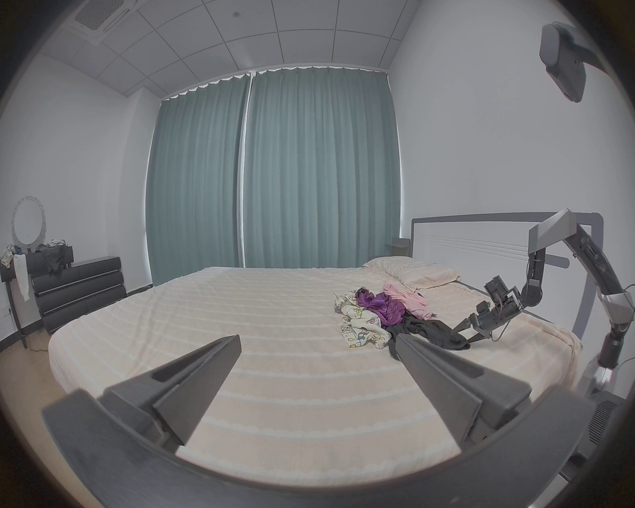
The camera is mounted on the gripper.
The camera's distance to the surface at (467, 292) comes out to 77.1 centimetres.
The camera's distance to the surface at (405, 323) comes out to 53.5 centimetres.
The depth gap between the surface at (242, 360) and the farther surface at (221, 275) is 85.2 centimetres.
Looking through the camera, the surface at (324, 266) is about 188.4 centimetres away.
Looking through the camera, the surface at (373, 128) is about 165.9 centimetres away.
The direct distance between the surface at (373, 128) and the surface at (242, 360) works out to 231.4 centimetres.
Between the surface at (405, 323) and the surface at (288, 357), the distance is 40.4 centimetres.
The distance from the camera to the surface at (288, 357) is 43.6 centimetres.
